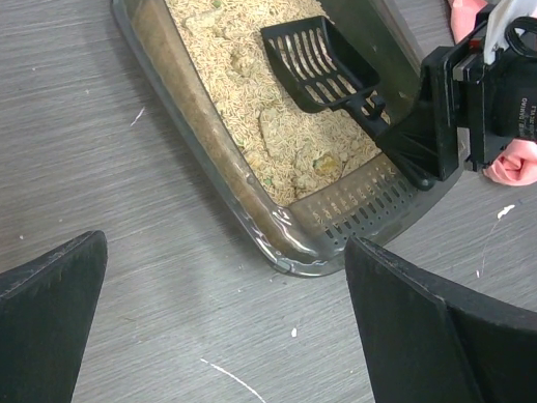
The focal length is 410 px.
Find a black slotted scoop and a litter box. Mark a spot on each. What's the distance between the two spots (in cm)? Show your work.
Black slotted scoop: pixel (318, 68), depth ~ 44.6 cm
Litter box: pixel (371, 204), depth ~ 37.2 cm
Gap in the image plane ~ 15.1 cm
Depth gap = 44.6 - 37.2 = 7.4 cm
Straight-line distance = sqrt(gap in the image plane**2 + depth gap**2) = sqrt(15.1**2 + 7.4**2) = 16.8 cm
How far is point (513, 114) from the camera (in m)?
0.261
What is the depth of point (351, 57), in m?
0.454
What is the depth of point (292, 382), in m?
0.396
